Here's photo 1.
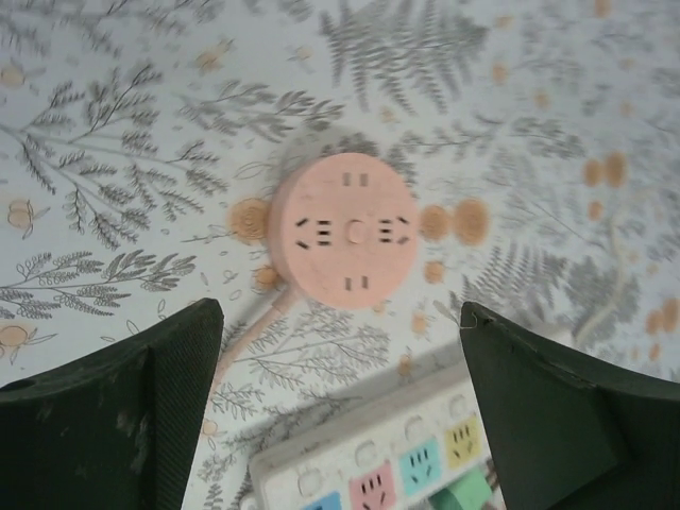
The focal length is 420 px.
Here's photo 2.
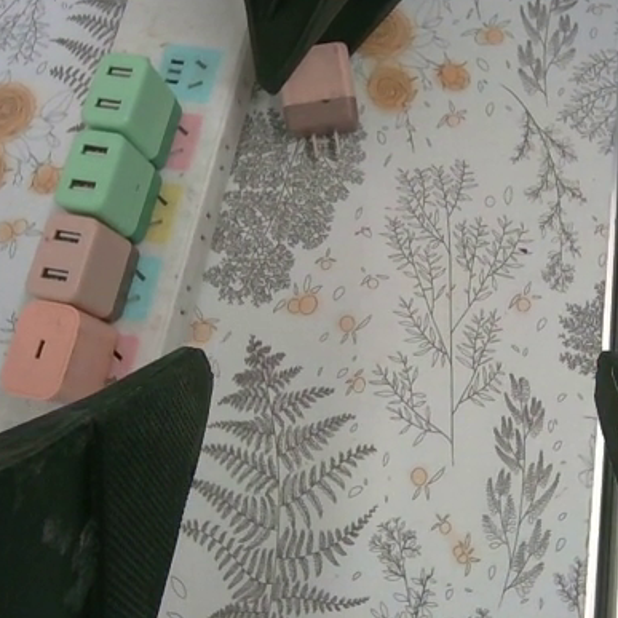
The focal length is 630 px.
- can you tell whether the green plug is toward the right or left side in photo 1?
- Right
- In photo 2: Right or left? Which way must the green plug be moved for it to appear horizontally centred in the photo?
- Right
